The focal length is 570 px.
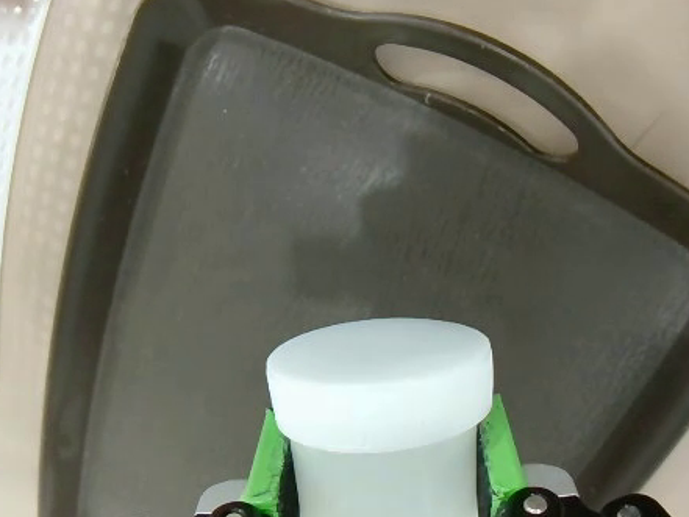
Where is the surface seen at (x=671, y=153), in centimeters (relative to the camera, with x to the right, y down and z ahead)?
(13.1, -4.5, 20.2)

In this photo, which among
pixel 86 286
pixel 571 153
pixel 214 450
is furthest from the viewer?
pixel 214 450

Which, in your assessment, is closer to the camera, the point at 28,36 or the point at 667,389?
the point at 667,389

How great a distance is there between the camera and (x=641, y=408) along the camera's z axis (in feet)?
0.74

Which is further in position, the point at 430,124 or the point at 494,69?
the point at 430,124

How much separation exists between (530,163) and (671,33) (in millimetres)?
82

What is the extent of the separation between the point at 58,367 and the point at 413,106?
220mm

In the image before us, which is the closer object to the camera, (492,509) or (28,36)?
(492,509)

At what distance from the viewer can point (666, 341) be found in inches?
8.58

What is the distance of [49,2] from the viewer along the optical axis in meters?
0.25

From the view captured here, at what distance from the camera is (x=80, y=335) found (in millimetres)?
272

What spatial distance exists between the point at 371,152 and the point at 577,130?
0.273 feet

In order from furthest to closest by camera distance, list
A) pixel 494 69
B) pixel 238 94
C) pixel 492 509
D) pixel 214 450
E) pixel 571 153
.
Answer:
1. pixel 214 450
2. pixel 238 94
3. pixel 571 153
4. pixel 494 69
5. pixel 492 509

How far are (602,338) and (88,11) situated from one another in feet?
0.95

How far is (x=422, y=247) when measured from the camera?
23.5 cm

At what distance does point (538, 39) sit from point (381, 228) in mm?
101

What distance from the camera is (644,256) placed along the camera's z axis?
0.695ft

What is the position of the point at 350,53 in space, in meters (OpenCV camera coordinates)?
(0.002, -0.080, 0.211)

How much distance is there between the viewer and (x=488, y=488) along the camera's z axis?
111 mm

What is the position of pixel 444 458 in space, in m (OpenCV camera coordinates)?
(0.022, 0.044, 0.118)

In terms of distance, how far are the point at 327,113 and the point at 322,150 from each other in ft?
0.05

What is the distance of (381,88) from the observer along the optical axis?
0.22 meters

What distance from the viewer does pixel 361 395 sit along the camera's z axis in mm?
115
